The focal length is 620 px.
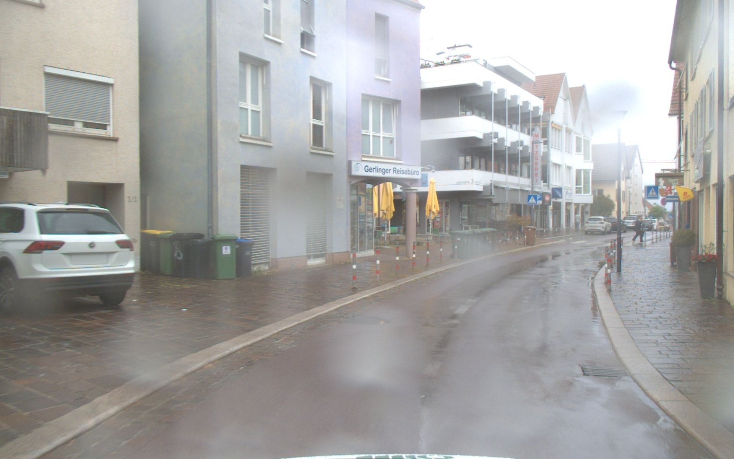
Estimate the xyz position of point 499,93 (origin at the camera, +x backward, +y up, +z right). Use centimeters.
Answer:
(-4618, 940, 947)

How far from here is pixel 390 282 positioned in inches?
593

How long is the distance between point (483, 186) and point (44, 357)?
3725 centimetres

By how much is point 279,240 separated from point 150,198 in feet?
12.5

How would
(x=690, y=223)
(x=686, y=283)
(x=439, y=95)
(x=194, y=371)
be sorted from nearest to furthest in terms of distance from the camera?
(x=194, y=371)
(x=686, y=283)
(x=690, y=223)
(x=439, y=95)

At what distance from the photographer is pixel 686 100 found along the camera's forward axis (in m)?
26.0

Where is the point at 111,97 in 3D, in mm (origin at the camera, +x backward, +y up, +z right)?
(-15766, 3117, -6668)

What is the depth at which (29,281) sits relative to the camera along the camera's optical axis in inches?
353

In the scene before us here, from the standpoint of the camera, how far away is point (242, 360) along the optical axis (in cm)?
679

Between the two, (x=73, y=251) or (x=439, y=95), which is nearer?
(x=73, y=251)

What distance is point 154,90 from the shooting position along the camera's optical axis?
56.8 feet

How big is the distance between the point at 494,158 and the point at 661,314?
1641 inches

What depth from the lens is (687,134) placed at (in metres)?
24.8

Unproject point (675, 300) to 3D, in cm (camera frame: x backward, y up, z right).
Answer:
(-1213, -139, 595)

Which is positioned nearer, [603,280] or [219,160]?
[219,160]

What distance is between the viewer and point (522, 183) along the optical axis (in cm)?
5144

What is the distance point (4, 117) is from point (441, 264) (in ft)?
45.4

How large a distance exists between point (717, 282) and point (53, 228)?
14.6 m

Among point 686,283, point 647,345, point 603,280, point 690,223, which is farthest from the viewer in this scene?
point 690,223

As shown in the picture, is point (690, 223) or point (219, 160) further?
point (690, 223)

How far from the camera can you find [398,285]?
1490 centimetres

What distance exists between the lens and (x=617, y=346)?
8007 mm

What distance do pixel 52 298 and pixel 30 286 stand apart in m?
0.34
